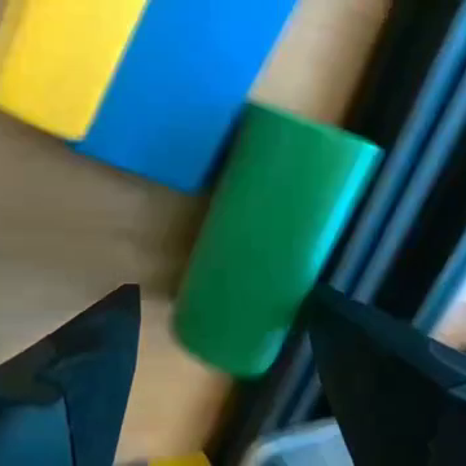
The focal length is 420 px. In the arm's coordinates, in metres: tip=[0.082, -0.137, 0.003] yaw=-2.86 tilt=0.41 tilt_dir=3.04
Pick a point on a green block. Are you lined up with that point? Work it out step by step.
Green block: pixel (273, 237)
Where the gripper would land: (227, 301)
Offset right in the picture ≈ 0.006 m
Offset up in the picture ≈ 0.023 m
Picture right, in the arm's axes = (cos(yaw), sin(yaw)) = (cos(-2.86), sin(-2.86)) = (-0.961, -0.278)
Picture up, in the arm's axes = (-sin(yaw), cos(yaw)) = (0.278, -0.961)
Move = offset right · picture right + offset up · picture up = 0.006 · (-0.961, -0.278) + 0.023 · (0.278, -0.961) = (0.001, -0.024) m
New position = tip + move = (0.082, -0.137) + (0.001, -0.024) = (0.083, -0.161) m
Length of the move = √(0.001² + (-0.024)²) = 0.024 m
Lined up (within 0.02 m)? 0.024 ≥ 0.02, so no
